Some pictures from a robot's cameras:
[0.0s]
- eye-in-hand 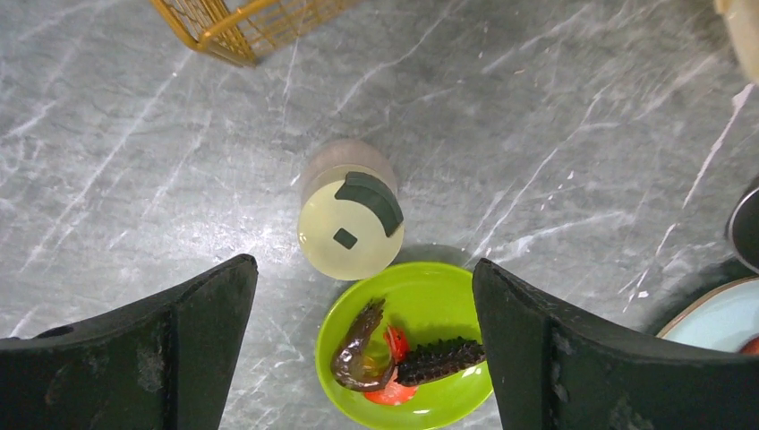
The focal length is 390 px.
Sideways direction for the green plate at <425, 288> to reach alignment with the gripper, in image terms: left.
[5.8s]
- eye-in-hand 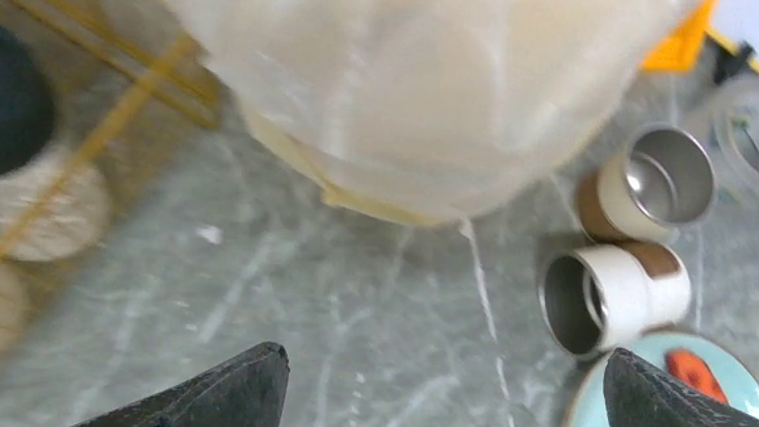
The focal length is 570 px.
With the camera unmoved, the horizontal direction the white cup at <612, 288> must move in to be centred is left.
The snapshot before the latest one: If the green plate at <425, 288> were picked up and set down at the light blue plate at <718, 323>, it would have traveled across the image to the right.
